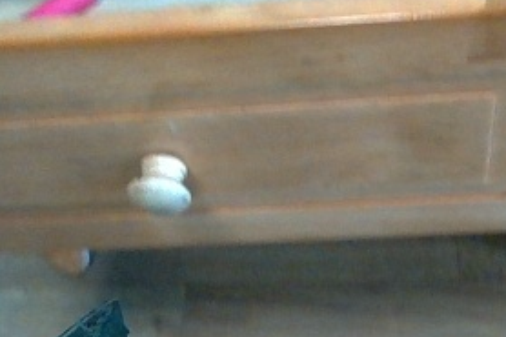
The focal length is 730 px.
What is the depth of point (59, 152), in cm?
30.2
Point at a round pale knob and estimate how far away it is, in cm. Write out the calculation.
Position in the image: (159, 192)
Edges: (159, 155), (159, 214)
Apparent size = 214 − 155 = 59 px
True size ≈ 2.4 cm
Depth = focal length × true size ÷ apparent size = 730 × 2.4 ÷ 59 = 29.7 cm
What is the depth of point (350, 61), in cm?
25.9
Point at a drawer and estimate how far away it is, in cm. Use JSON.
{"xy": [344, 20], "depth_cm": 24.4}
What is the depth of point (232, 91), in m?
0.272
